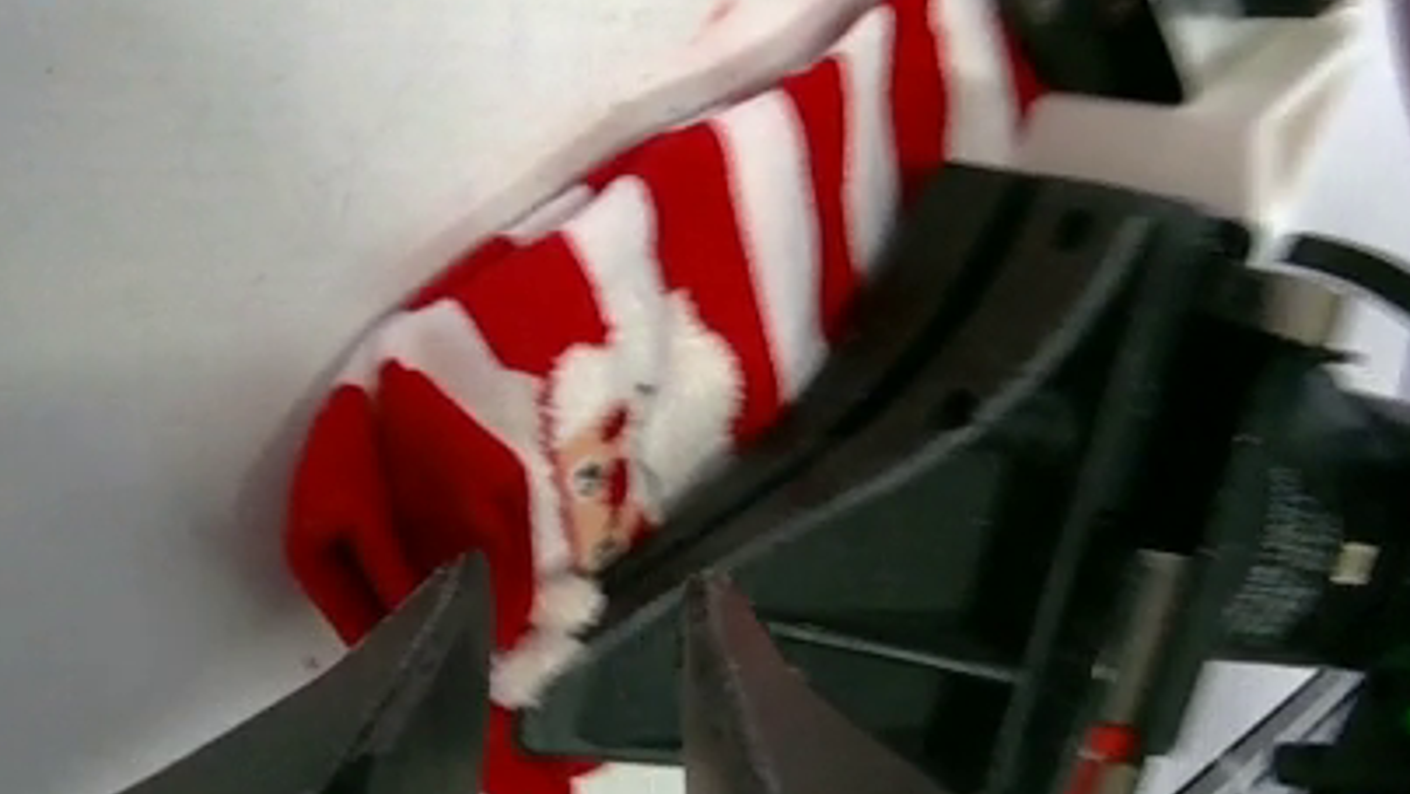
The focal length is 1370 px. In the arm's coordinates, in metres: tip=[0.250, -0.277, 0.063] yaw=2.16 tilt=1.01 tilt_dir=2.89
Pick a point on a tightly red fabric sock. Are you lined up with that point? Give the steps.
Tightly red fabric sock: at (610, 348)
Going straight down, the gripper lands at: (355, 516)
Offset right in the picture ≈ 0.044 m
Offset up in the picture ≈ 0.015 m
Picture right, in the arm's axes = (cos(yaw), sin(yaw)) = (cos(2.16), sin(2.16)) = (-0.556, 0.831)
Picture up, in the arm's axes = (-sin(yaw), cos(yaw)) = (-0.831, -0.556)
Move = offset right × picture right + offset up × picture up = 0.044 × (-0.556, 0.831) + 0.015 × (-0.831, -0.556) = (-0.037, 0.028) m
Goal = tip + move = (0.250, -0.277) + (-0.037, 0.028) = (0.213, -0.249) m
Length of the move = √((-0.037)² + 0.028²) = 0.046 m
Lined up (within 0.02 m)? 0.046 ≥ 0.02, so no
